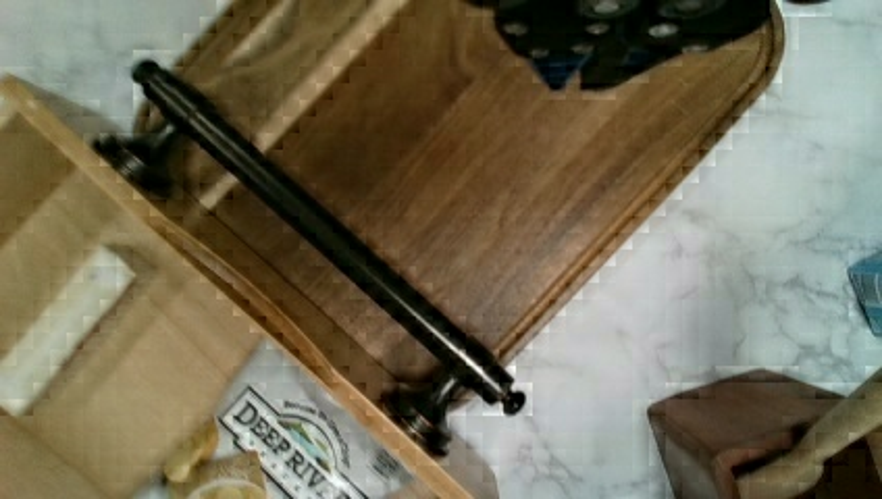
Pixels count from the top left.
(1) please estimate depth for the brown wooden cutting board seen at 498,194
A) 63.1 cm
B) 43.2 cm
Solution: B)
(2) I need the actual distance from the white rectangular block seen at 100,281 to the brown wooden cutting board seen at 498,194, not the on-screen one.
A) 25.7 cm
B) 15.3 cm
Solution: A)
